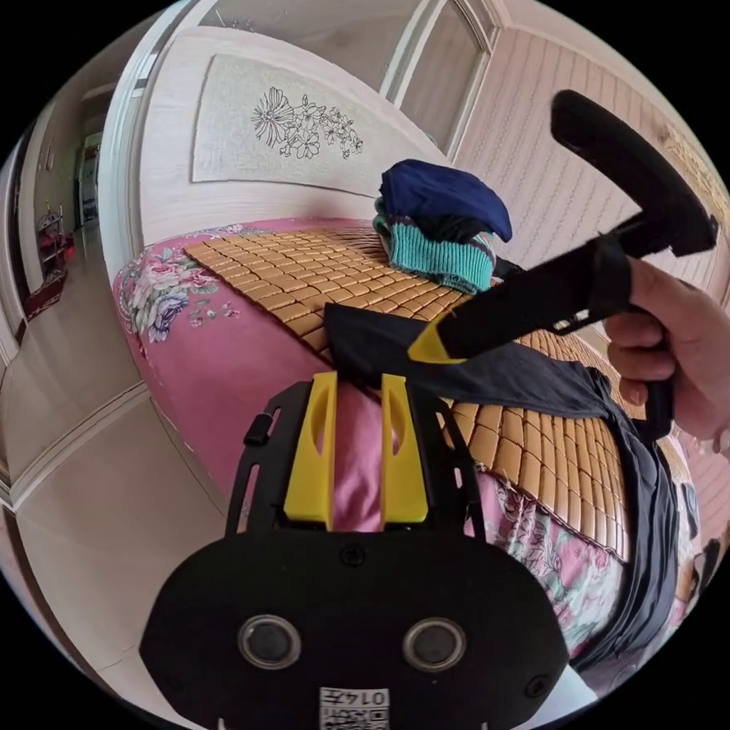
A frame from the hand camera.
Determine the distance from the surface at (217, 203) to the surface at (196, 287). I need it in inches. around 14.2 inches
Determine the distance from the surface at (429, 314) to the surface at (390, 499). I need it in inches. around 12.9 inches
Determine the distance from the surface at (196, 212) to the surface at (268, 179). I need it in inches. around 8.5 inches
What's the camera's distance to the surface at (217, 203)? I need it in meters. around 0.419 meters
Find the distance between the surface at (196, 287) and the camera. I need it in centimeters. around 25.5 centimeters
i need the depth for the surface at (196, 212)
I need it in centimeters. around 39.0 centimeters
